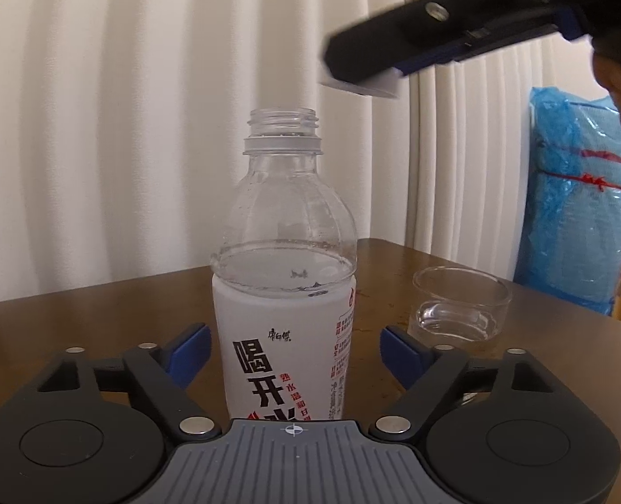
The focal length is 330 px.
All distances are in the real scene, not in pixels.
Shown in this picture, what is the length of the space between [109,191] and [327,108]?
0.408m

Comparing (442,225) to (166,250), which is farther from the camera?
(442,225)

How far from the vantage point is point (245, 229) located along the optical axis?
4.85 inches

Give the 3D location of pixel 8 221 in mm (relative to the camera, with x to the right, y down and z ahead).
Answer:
(-414, -46, 318)

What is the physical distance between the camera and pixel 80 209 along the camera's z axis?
394 millimetres

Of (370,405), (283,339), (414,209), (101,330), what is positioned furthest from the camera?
(414,209)

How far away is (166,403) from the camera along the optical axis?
2.62 inches

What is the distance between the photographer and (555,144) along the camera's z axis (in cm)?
93.0

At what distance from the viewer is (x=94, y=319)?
0.319m

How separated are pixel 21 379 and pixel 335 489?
11.99 inches

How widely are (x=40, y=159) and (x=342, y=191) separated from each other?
0.530 m

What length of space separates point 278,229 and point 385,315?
0.270m

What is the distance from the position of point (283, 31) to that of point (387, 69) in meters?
0.534

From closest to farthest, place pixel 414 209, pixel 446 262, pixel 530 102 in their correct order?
1. pixel 446 262
2. pixel 414 209
3. pixel 530 102

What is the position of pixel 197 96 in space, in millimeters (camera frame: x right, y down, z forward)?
(-173, -243, 461)

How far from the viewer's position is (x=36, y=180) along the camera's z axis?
338 millimetres

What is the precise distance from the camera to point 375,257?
1.872ft

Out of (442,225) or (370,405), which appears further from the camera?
(442,225)

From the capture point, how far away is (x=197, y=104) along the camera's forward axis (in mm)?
466

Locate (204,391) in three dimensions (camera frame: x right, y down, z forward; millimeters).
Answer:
(-79, 105, 228)

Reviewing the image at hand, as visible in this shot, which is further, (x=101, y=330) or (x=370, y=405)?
(x=101, y=330)

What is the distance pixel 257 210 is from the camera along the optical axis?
12.3cm

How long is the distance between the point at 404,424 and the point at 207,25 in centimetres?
57.4
